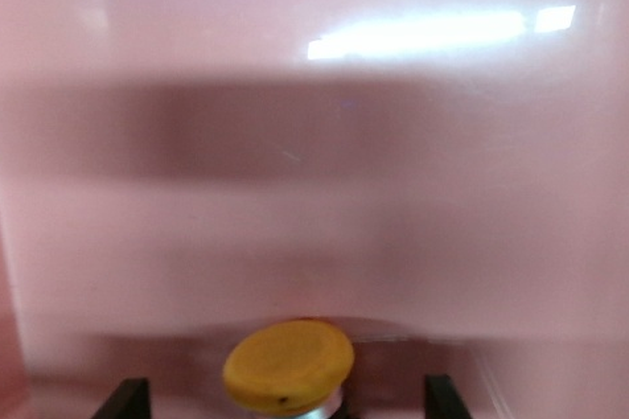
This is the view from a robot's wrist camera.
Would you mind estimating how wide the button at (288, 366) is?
4.0 cm

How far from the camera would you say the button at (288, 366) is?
15.1 cm

